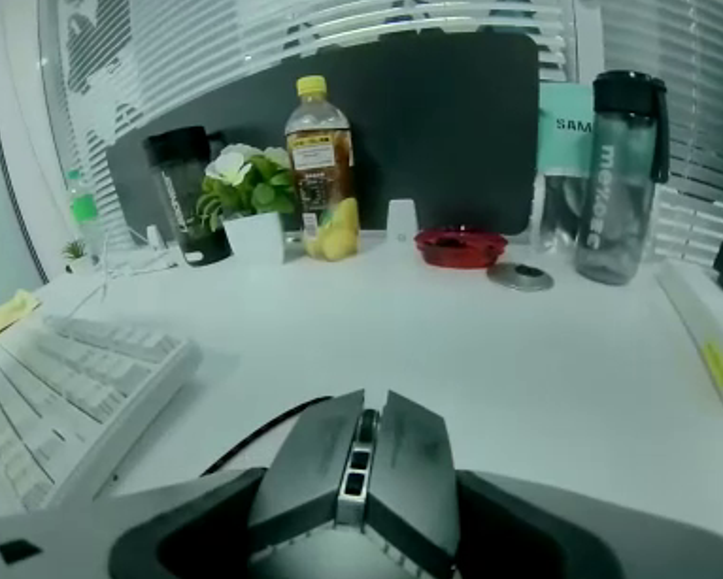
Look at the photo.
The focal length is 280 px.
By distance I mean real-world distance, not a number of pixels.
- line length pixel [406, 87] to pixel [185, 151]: 28.3 cm
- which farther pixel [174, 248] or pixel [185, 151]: Pixel [174, 248]
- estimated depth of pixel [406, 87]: 29.5 cm
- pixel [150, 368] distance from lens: 13.3 cm
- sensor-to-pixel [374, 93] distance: 30.9 cm
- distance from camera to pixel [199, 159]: 34.3 cm
